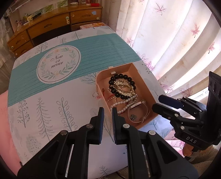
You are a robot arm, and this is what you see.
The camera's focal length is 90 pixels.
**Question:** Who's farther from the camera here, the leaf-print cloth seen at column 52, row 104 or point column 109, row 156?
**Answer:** The leaf-print cloth seen at column 52, row 104

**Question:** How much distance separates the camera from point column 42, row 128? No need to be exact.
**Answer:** Roughly 175 millimeters

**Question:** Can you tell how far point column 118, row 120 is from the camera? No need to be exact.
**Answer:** Roughly 88 millimeters

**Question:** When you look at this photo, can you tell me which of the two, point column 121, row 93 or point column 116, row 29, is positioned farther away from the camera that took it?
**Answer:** Point column 116, row 29

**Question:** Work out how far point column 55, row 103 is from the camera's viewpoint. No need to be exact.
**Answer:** Roughly 217 millimeters

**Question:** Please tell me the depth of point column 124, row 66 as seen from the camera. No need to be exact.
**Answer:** Roughly 253 millimeters

